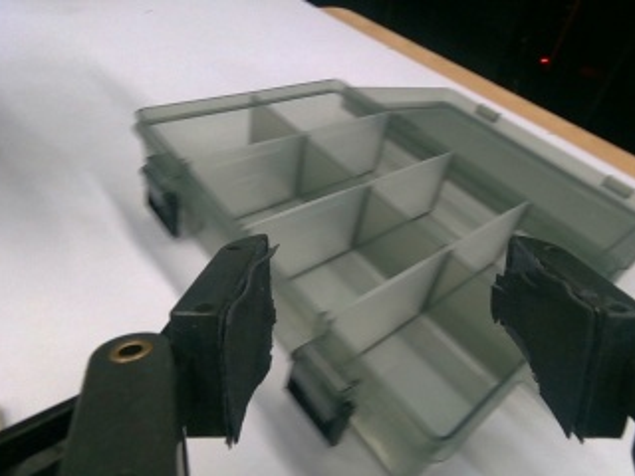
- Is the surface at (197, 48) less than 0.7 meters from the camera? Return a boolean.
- true
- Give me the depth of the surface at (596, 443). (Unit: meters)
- approximately 0.158 meters
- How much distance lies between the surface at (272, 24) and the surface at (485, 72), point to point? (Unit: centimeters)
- approximately 114.3 centimeters
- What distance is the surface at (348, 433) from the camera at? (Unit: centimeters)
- approximately 15.0 centimeters
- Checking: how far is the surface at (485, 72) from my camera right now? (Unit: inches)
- approximately 54.5 inches
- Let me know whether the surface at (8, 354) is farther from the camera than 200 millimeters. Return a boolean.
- false
